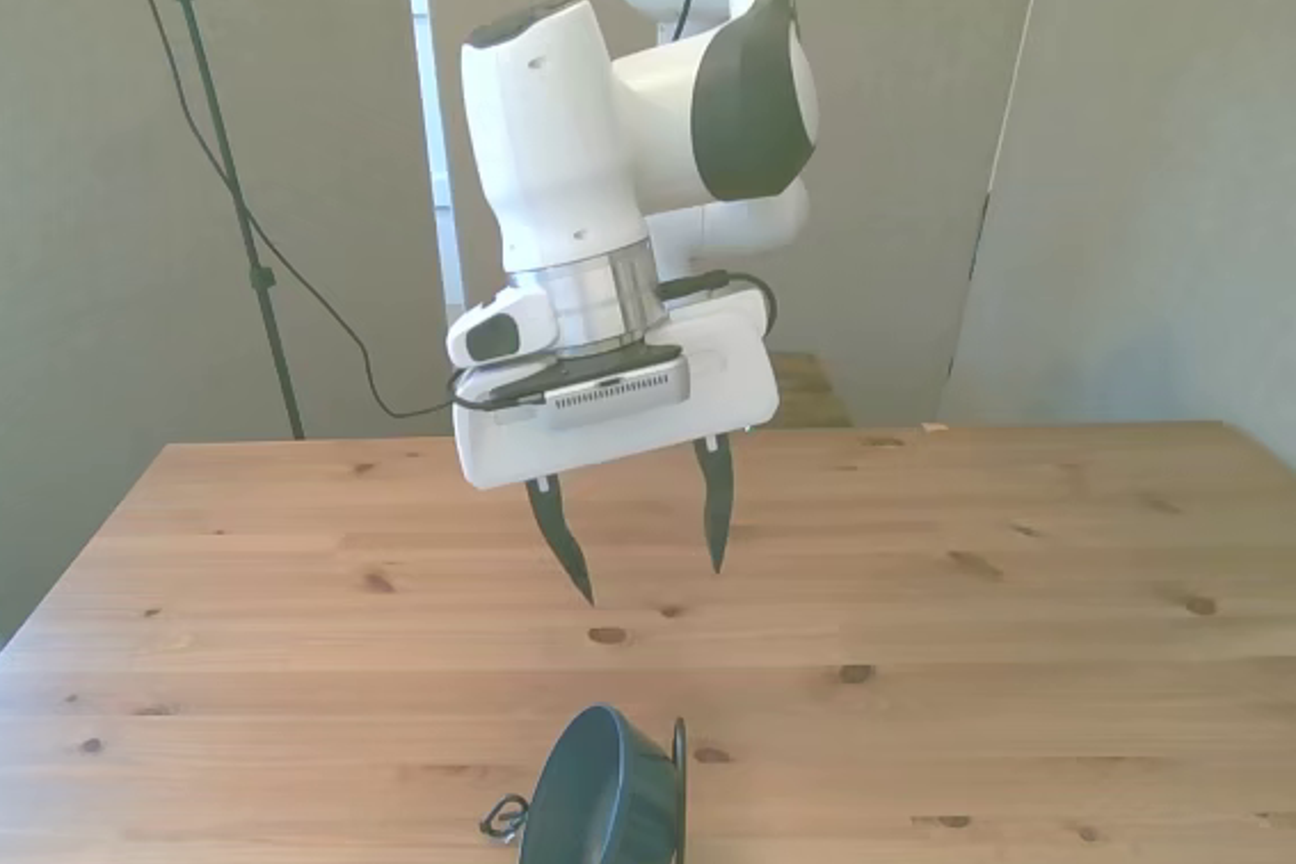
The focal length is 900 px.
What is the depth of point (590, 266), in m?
0.485
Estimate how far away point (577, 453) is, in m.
0.550
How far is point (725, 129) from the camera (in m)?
0.495
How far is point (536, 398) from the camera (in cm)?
54.0
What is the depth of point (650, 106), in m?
0.512
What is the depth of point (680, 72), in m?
0.504
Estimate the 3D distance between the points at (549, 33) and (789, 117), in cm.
14.0
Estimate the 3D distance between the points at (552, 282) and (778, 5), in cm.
21.4
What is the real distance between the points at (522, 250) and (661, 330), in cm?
9.4
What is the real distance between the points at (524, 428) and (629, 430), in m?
0.064
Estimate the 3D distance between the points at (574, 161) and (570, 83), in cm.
3.7
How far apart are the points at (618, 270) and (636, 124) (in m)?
0.096
